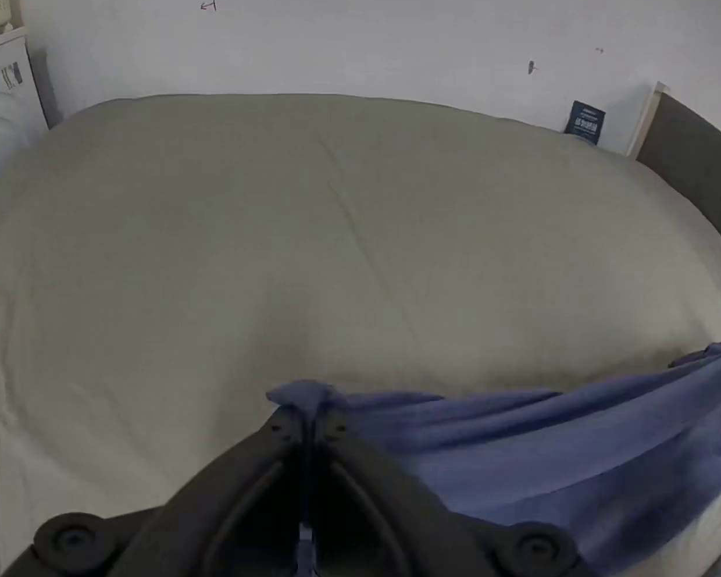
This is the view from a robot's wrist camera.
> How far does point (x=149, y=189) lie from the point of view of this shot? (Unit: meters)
0.399 m
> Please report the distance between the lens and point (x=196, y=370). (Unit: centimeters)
24.3 cm
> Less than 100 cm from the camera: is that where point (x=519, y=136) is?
yep
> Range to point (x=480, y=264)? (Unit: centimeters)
37.6 cm
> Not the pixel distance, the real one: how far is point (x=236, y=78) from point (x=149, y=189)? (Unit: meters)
0.605 m
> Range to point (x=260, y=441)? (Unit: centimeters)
8.4 cm
